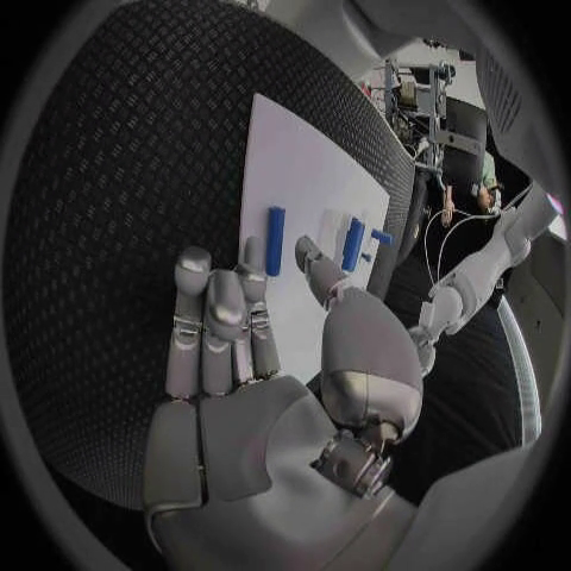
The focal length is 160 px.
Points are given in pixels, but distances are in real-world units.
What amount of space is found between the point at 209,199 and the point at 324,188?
0.13 metres

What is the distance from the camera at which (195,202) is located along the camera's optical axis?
0.10m

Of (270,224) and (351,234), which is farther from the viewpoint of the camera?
(351,234)

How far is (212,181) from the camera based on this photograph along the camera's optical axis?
0.10 meters

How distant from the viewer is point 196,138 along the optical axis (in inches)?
3.23

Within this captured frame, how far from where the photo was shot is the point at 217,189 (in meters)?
0.10

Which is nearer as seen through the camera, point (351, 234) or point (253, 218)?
point (253, 218)

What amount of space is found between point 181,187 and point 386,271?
2.184 feet

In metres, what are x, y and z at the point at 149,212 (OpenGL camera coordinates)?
(-0.088, 0.038, -0.080)

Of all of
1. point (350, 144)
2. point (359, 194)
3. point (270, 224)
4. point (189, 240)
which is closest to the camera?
point (189, 240)

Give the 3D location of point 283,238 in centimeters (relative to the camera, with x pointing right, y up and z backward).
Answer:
(0.1, 3.8, -16.2)

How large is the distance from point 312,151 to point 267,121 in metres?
0.06

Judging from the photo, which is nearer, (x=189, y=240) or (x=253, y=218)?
(x=189, y=240)

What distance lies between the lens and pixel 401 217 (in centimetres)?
48.3

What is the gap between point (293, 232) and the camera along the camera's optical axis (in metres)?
0.17

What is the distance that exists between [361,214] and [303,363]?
0.25 m

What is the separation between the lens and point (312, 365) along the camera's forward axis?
33.7cm

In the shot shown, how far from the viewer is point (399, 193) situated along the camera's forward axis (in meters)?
0.39

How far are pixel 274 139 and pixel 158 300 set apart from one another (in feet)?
0.47

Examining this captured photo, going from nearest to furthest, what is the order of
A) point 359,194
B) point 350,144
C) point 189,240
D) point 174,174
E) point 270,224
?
point 174,174, point 189,240, point 270,224, point 350,144, point 359,194

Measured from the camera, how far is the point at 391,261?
0.58 meters

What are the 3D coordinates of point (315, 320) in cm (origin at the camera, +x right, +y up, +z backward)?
(5.8, -5.0, -26.8)

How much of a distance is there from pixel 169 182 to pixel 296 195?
0.12 metres
